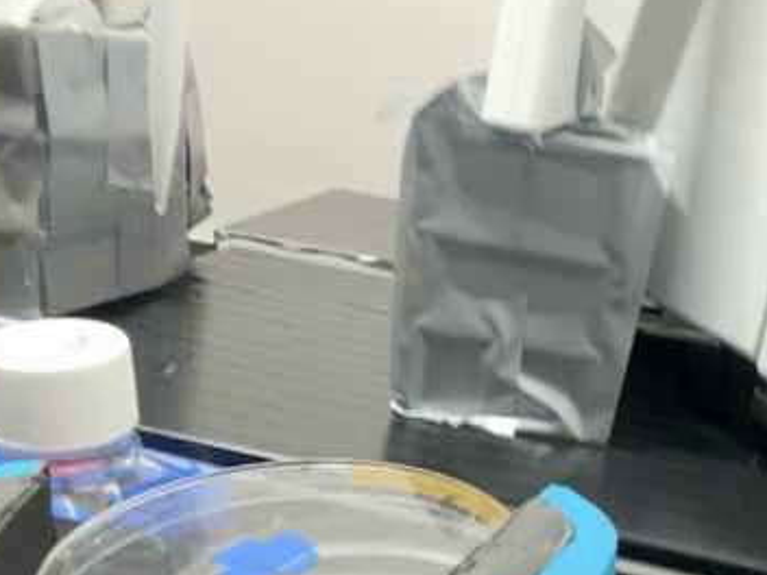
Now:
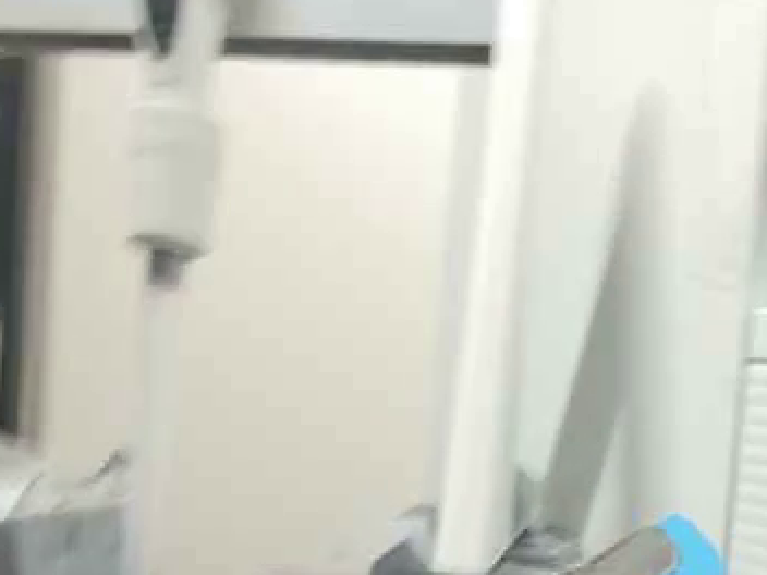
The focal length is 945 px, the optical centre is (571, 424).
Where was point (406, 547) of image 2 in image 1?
[455, 94]
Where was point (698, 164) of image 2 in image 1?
out of view
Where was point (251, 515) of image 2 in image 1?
[316, 136]
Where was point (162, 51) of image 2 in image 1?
out of view
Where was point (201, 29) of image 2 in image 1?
out of view
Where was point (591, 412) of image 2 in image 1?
out of view
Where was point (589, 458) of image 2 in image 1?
[673, 37]
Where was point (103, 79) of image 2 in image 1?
out of view
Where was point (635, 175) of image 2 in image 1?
out of view
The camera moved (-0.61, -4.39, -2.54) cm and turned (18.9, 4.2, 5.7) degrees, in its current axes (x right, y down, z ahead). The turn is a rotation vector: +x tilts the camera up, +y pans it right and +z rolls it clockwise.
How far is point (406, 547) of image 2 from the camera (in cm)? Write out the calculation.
Match in image 1: (455, 94)
Lens distortion: small
With the camera's turn undone = (455, 94) rotated by (-18.9, -4.2, -5.7) degrees = (376, 432)
Disparity in y = 432 - 547 = -115 px
Pixels from centre = 432 - 424 = 8 px
Depth = (focal length · move down - pixels from centre · move ahead) / disparity = (945 · (-4.39) - 8 · (-2.54)) / (-115) = (-4148.55 - (-20.32)) / (-115) = -4128.23 / (-115) = 35.9 cm
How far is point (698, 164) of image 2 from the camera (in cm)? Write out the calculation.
Match in image 1: out of view, so can't triangulate
Estimated depth ≈ 40.2 cm
